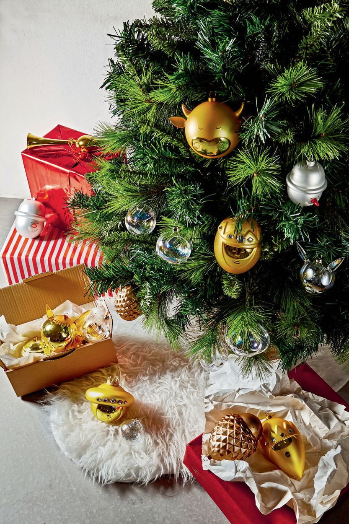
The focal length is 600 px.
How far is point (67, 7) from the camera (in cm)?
138.8
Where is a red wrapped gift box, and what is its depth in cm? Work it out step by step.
Pixel: (59, 173)
Edges: (50, 224), (66, 127)
Size in pixels = √((66 - 50)² + (224 - 127)²) = 98 px
Actual size ≈ 22.6 cm
Depth = focal length × actual size / size in pixels = 600 × 22.6 / 98 = 138.4 cm
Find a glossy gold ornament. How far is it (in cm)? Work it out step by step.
Pixel: (210, 128)
Edges: (170, 118), (238, 135)
Size in pixels = √((238 - 170)² + (135 - 118)²) = 70 px
Actual size ≈ 9.3 cm
Depth = focal length × actual size / size in pixels = 600 × 9.3 / 70 = 79.7 cm
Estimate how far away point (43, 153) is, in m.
1.380
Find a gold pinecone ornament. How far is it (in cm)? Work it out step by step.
Pixel: (234, 437)
Edges: (207, 456), (259, 420)
Size in pixels = √((259 - 207)² + (456 - 420)²) = 63 px
Actual size ≈ 10.3 cm
Depth = focal length × actual size / size in pixels = 600 × 10.3 / 63 = 98.1 cm
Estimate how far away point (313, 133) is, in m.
0.784
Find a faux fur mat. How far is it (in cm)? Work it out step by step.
Pixel: (153, 408)
Edges: (63, 452), (203, 378)
Size in pixels = √((203 - 63)² + (452 - 378)²) = 158 px
Actual size ≈ 30.5 cm
Depth = focal length × actual size / size in pixels = 600 × 30.5 / 158 = 115.8 cm
